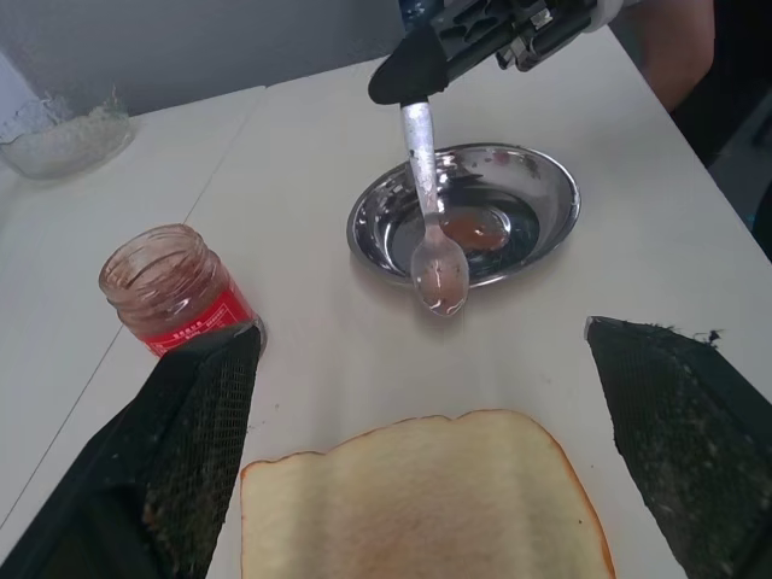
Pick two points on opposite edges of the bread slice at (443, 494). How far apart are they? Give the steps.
Real size ≈ 14.0 cm
Edges: (241, 494), (585, 494)
Size in the image = 585 − 241 = 344 px
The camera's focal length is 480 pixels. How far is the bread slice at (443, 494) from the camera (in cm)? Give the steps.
Distance = focal length × real size ÷ size in the image = 480 × 14.0 ÷ 344 = 19.5 cm
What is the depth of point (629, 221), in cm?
27.5
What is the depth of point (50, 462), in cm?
25.8
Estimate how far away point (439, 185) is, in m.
0.327
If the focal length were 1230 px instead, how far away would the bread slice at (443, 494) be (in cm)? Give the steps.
Distance = focal length × real size ÷ size in the image = 1230 × 14.0 ÷ 344 = 50.1 cm
